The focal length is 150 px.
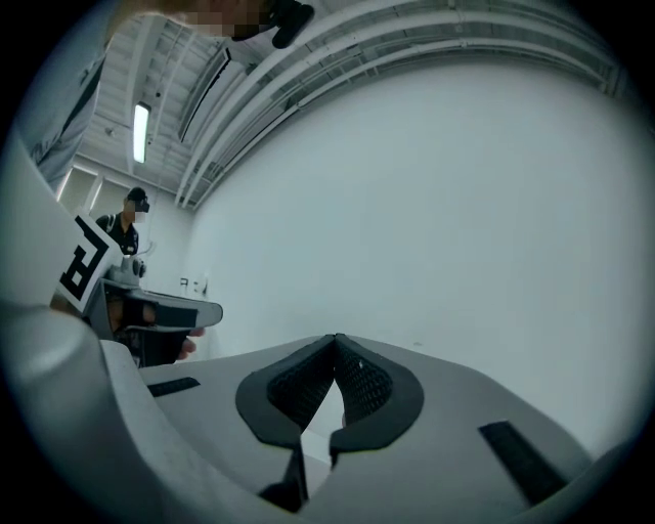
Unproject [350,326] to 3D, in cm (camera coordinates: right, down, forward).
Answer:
(5.3, 19.7, 44.2)

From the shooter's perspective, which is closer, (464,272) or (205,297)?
(464,272)

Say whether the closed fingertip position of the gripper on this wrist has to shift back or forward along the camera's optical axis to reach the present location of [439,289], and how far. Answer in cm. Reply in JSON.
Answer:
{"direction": "forward", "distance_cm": 23.5}

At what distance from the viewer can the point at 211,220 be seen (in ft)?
5.011

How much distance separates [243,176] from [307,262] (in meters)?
1.330

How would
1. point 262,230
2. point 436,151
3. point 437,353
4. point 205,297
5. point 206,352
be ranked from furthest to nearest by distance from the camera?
1. point 205,297
2. point 206,352
3. point 262,230
4. point 436,151
5. point 437,353

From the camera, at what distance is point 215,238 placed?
1.279 metres

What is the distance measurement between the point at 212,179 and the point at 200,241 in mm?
969

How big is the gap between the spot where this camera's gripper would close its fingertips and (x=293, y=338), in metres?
0.521

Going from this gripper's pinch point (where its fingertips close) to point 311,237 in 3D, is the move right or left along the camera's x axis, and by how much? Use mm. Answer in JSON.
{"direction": "left", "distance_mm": 77}

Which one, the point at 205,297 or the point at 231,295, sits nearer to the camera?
the point at 231,295

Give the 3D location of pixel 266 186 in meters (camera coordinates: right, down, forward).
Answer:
(-0.444, -0.500, 0.932)

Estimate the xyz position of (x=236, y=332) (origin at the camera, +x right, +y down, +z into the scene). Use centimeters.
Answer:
(-55.5, 41.0, 76.7)

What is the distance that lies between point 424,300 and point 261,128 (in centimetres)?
184.0

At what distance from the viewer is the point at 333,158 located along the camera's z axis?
2.156ft

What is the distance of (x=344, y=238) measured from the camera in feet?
1.718

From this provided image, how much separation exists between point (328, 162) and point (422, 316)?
0.739m

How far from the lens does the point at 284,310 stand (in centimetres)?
60.0

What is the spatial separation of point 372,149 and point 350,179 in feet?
0.543

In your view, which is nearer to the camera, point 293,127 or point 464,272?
point 464,272

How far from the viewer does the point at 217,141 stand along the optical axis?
114.5 centimetres

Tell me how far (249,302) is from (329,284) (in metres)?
0.509

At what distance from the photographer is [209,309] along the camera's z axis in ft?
0.453

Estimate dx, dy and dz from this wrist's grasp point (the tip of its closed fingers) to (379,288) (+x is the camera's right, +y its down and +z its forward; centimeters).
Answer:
(13.8, 2.3, 31.9)

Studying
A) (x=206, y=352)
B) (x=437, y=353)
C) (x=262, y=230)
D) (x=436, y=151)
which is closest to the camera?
(x=437, y=353)

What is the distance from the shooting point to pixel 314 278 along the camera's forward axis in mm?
552

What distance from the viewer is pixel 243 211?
3.429ft
